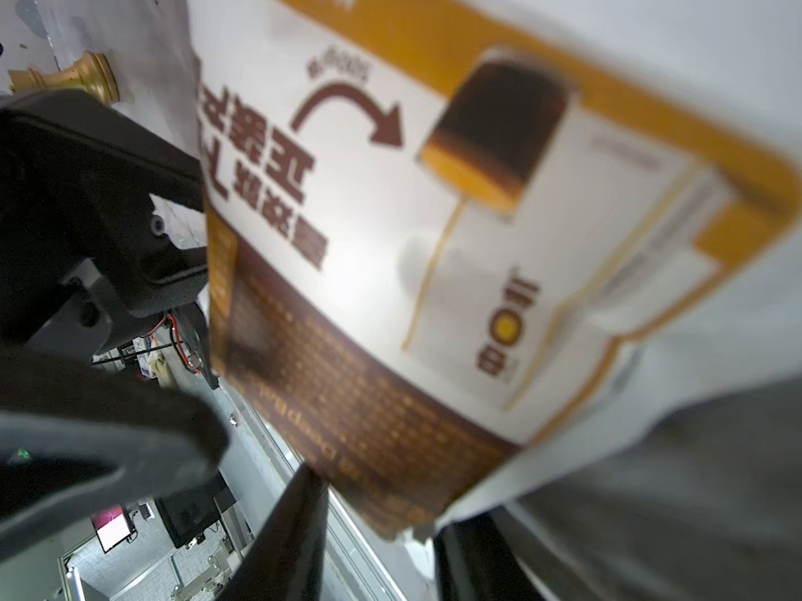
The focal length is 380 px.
In this wrist-cam shot, is the gold chess pawn right of the fingers? Answer yes or no. -> no
Still short of the gold chess pawn after the jaws advance 330mm straight ahead? Answer yes or no. -> no
